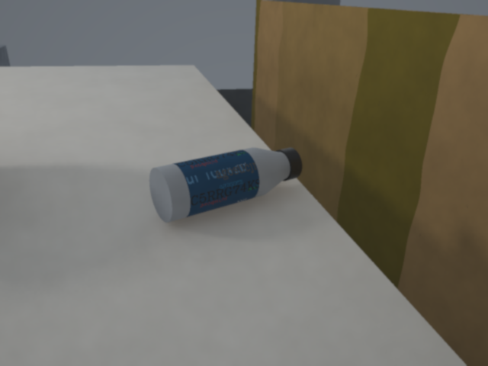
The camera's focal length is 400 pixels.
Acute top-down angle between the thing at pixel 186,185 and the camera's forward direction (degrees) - 55°
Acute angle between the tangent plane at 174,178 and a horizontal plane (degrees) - 36°
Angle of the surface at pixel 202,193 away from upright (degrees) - 12°
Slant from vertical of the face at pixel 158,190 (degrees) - 0°
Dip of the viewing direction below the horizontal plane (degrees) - 25°
